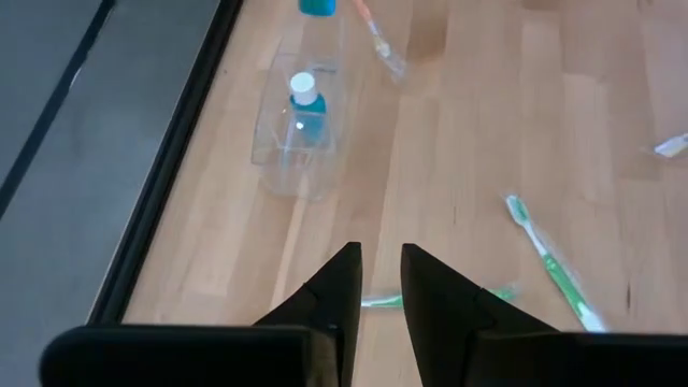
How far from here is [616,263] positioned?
0.332 meters

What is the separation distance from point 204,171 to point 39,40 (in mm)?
2039

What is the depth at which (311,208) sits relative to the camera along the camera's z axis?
375mm

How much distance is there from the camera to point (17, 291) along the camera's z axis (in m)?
1.256

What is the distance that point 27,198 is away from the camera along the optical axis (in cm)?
139.3

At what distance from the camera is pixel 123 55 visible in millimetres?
1642

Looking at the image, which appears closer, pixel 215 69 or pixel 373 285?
pixel 373 285

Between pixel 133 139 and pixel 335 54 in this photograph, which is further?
pixel 133 139

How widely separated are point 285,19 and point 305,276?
35.0cm

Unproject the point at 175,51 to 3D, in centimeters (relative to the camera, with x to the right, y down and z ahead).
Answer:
(-80.8, -68.8, 162.7)

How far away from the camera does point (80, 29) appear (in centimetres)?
172.4

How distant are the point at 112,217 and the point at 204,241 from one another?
1229 millimetres

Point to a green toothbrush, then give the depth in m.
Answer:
[554,270], 0.330 m

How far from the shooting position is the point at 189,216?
380 millimetres

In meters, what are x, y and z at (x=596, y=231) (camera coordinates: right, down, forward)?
(0.248, 0.035, 0.344)

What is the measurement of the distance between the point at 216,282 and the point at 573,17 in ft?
1.768

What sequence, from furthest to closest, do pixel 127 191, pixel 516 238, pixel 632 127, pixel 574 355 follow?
pixel 127 191 > pixel 632 127 > pixel 516 238 > pixel 574 355

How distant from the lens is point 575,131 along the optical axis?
0.385 metres
